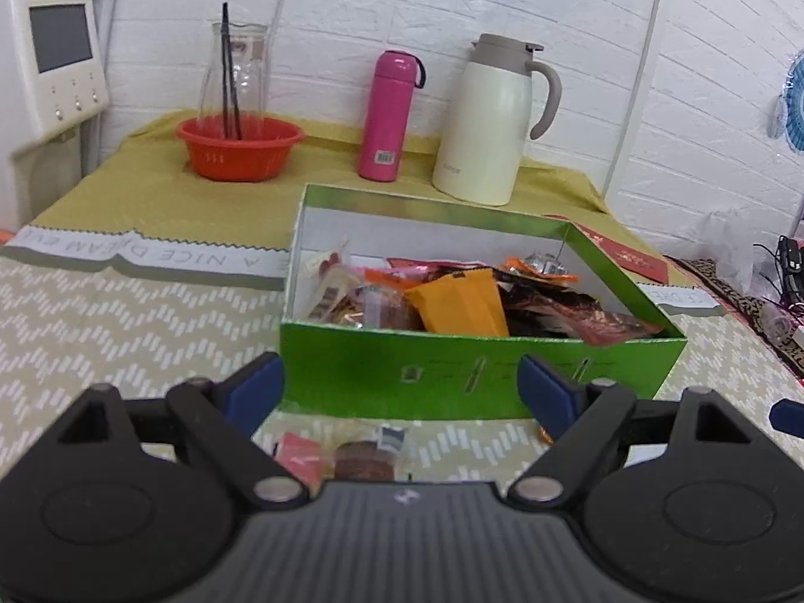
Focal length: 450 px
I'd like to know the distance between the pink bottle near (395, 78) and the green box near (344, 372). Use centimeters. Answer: 49.9 cm
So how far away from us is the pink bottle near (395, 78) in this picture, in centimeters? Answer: 62.0 cm
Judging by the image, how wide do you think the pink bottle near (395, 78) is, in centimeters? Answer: 6.2 cm
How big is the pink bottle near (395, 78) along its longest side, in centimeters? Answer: 20.0 cm
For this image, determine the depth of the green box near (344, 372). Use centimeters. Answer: 23.6 cm
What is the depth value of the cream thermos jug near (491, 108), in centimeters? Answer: 62.6 cm
